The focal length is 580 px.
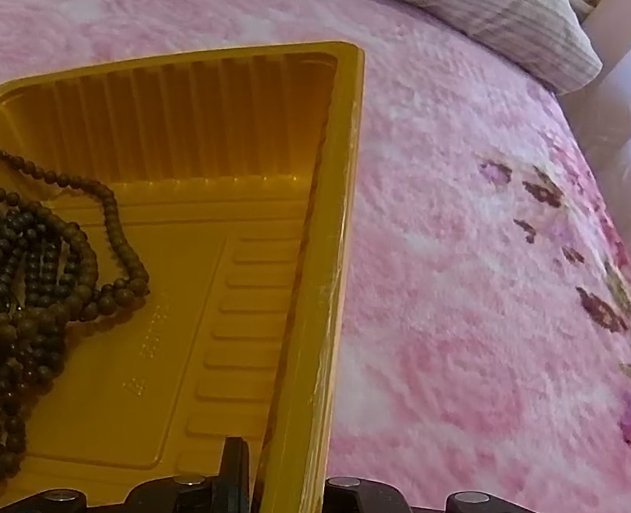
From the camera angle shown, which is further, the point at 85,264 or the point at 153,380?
the point at 85,264

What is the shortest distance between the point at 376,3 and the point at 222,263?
588 mm

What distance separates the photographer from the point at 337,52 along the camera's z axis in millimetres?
238

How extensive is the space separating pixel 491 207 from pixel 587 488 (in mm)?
253

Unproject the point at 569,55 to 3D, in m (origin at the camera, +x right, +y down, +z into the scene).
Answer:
(0.373, -0.297, 0.766)

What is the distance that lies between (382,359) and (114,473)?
0.192 meters

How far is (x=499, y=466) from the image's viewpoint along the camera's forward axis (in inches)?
12.32

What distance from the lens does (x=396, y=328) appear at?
352 millimetres

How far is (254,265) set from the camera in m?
0.230

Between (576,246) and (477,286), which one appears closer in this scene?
(477,286)

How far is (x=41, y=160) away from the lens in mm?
275

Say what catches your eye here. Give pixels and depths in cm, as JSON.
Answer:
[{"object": "yellow tray", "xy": [313, 275], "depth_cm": 13.7}]

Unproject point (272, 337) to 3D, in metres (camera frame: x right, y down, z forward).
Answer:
(-0.015, 0.028, 0.200)

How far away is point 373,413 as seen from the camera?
11.90 inches

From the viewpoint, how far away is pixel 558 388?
1.261 ft

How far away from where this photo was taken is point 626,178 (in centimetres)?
129.5

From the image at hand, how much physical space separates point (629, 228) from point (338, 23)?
958 millimetres

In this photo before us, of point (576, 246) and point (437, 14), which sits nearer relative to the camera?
point (576, 246)
